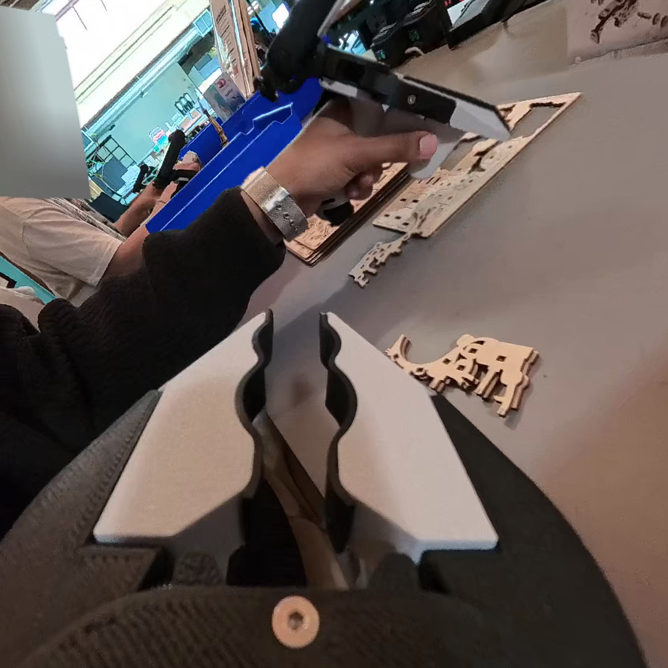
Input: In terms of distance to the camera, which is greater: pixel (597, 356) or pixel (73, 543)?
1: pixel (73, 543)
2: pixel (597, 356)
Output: 2
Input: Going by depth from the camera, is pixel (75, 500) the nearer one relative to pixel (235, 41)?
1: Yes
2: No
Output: 1
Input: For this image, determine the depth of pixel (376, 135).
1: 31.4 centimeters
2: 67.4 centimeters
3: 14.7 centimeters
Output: 1
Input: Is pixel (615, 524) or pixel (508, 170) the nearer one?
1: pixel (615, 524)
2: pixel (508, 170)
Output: 1
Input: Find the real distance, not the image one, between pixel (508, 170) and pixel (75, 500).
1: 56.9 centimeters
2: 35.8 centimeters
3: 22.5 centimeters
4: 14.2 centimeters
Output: 2
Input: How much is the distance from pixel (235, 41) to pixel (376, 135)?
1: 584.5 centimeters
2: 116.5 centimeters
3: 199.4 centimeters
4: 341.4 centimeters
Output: 2
